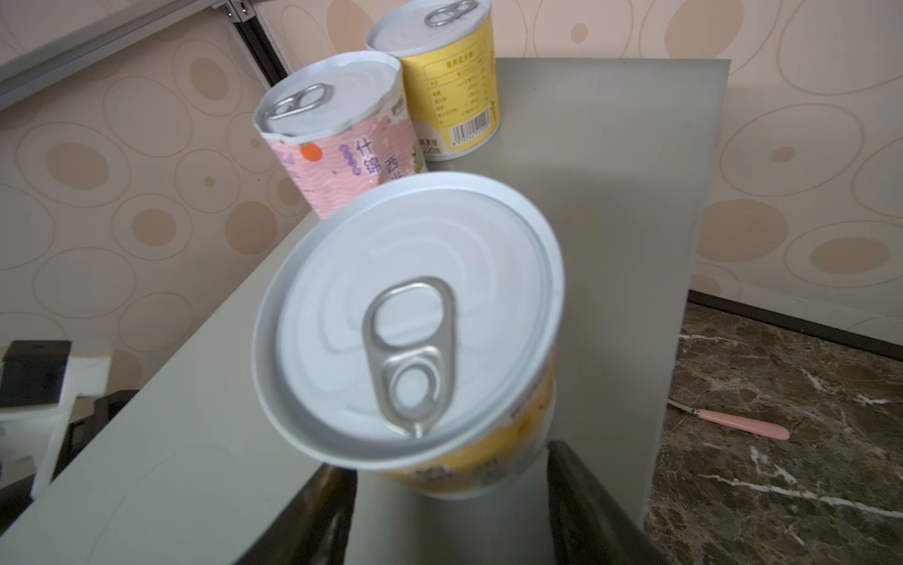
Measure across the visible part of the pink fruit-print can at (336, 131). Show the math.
Real size ~ 6.5 cm
Edge pixels: (279, 159), (405, 99)
Size in pixels = sqrt((405 - 279)**2 + (159 - 99)**2) = 140 px
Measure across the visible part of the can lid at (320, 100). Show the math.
Real size ~ 7.4 cm
Edge pixels: (255, 126), (399, 69)
Size in pixels = sqrt((399 - 255)**2 + (126 - 69)**2) = 155 px
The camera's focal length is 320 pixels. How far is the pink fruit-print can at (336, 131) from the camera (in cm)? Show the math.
Distance from the camera = focal length * real size / size in pixels = 320 * 6.5 / 140 = 14.9 cm
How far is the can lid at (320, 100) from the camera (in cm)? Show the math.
Distance from the camera = focal length * real size / size in pixels = 320 * 7.4 / 155 = 15.3 cm
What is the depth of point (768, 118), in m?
0.323
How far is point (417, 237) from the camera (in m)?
0.091
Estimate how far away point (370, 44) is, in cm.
18.3
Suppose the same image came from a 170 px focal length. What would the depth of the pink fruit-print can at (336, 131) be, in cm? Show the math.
Distance from the camera = focal length * real size / size in pixels = 170 * 6.5 / 140 = 7.9 cm
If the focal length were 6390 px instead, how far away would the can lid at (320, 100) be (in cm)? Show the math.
Distance from the camera = focal length * real size / size in pixels = 6390 * 7.4 / 155 = 305.1 cm
